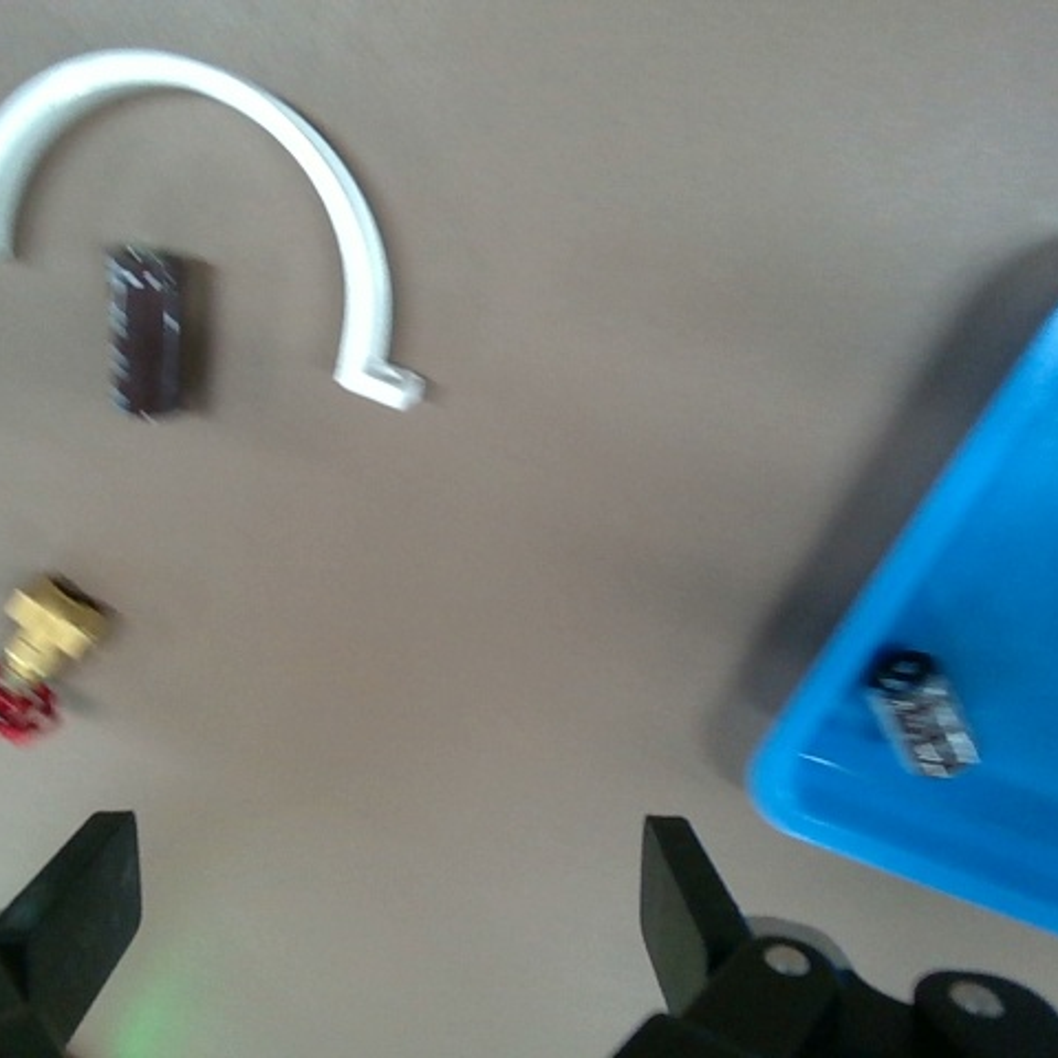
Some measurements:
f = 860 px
The distance from the camera to the dark cylindrical capacitor at (x=144, y=276) is 12.5 inches.
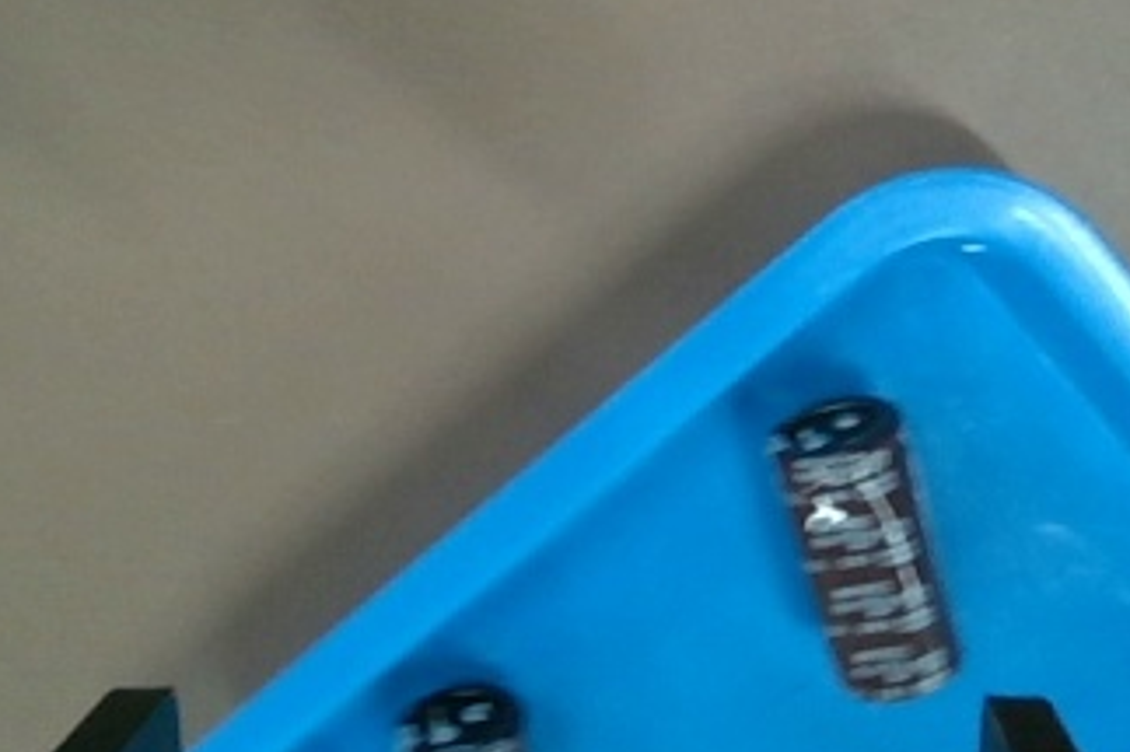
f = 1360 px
The distance from the camera to the dark cylindrical capacitor at (x=844, y=459) is 10.8 inches.
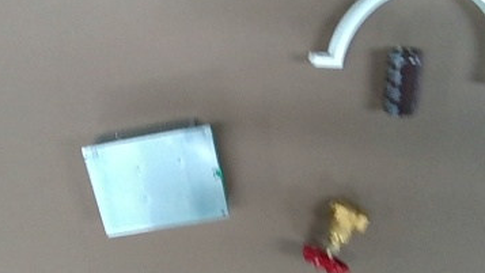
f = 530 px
The distance from the camera to the grey metal plate at (x=156, y=182) is 20.8 inches.
